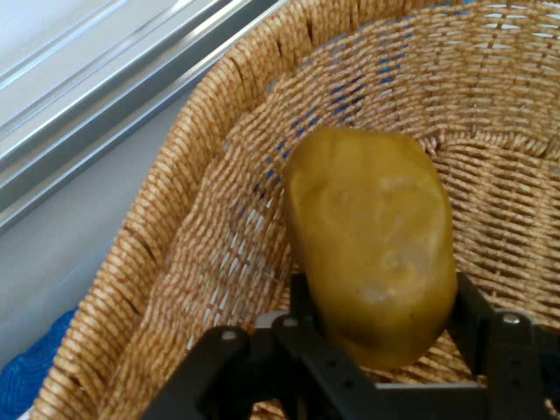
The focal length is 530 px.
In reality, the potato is 0.048 metres wide.
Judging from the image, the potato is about 0.076 metres long.
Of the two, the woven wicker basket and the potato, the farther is the woven wicker basket.
